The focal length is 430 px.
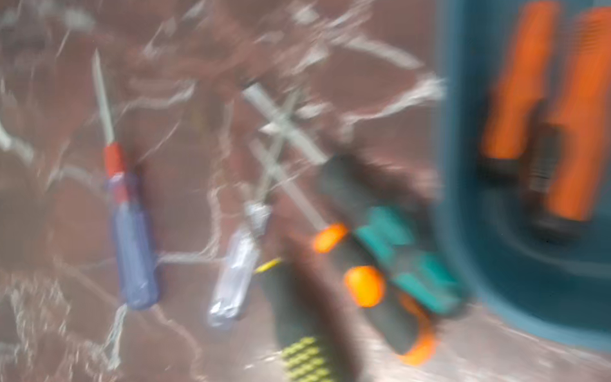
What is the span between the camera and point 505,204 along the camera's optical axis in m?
0.205

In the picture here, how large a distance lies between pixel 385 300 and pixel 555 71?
0.133m

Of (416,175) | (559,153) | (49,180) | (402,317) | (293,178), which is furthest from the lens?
(49,180)

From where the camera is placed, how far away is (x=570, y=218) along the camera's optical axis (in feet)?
0.572

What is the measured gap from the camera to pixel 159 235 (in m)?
0.307

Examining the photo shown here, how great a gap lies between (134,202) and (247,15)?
0.138 m

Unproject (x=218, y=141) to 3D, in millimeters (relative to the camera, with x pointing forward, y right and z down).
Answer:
(288, -53, -30)

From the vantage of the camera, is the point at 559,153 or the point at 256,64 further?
the point at 256,64

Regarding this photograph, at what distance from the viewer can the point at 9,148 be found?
0.371m

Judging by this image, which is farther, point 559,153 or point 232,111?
point 232,111

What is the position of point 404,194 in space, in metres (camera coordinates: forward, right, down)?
(0.235, 0.056, 0.002)

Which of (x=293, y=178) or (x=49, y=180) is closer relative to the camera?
(x=293, y=178)

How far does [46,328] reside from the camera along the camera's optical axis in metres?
0.348

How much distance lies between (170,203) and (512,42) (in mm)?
229

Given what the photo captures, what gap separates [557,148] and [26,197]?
36.8 centimetres

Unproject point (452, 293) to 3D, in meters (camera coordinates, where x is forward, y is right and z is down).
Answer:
(0.199, 0.070, 0.045)

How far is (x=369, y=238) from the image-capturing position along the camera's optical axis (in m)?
0.217

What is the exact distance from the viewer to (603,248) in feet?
0.615

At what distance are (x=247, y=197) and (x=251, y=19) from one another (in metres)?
0.105

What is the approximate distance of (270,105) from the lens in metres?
0.272

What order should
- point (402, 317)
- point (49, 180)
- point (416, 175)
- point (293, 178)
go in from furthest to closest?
point (49, 180)
point (293, 178)
point (416, 175)
point (402, 317)

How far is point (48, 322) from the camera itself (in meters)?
0.347

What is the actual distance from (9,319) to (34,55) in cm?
18.8
